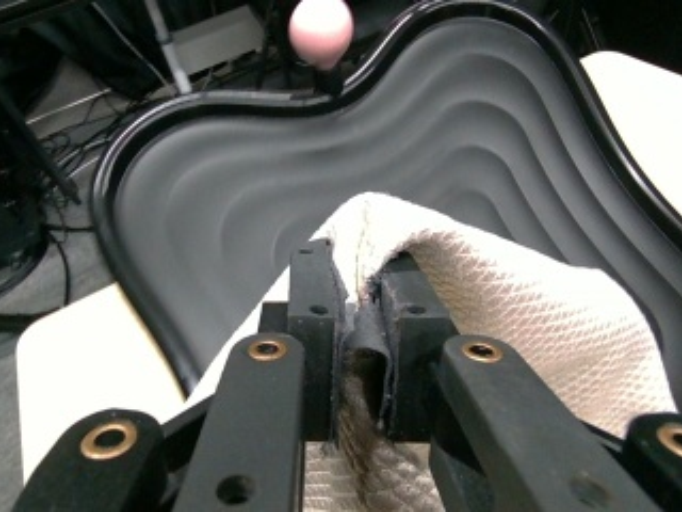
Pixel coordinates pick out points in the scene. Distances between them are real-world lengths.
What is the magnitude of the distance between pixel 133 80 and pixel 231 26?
0.583m

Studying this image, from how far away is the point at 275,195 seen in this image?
0.865ft

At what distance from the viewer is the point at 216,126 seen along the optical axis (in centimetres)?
26.3

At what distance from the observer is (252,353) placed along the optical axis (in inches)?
2.81

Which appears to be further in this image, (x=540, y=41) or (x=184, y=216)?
(x=540, y=41)

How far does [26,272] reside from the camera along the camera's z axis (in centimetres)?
136.5

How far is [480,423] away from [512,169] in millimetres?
243

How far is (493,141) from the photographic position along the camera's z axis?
0.929 ft

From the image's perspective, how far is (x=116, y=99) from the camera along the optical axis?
6.330ft

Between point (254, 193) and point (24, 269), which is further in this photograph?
point (24, 269)

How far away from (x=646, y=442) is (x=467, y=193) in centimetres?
23.3

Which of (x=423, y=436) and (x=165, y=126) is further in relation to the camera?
(x=165, y=126)

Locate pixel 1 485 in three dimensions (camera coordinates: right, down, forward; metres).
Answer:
(-0.754, 0.509, 0.961)

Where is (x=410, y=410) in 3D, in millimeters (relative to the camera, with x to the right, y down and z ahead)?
(12, 27, 81)

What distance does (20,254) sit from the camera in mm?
1380

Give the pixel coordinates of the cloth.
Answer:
(514, 310)

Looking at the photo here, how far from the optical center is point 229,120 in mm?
266

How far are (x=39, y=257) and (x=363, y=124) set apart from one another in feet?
4.891

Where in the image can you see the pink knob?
(320, 28)
